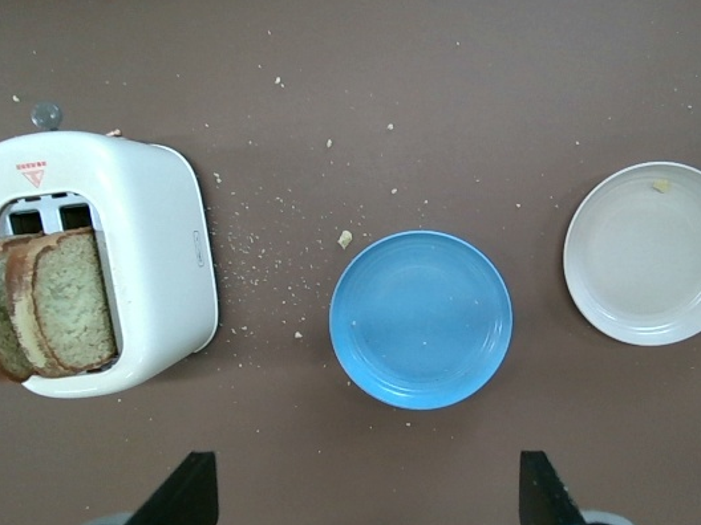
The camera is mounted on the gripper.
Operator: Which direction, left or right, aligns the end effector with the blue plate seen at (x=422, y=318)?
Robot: right
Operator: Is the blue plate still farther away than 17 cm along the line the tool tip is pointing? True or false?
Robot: true
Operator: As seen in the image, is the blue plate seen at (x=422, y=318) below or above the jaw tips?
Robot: above
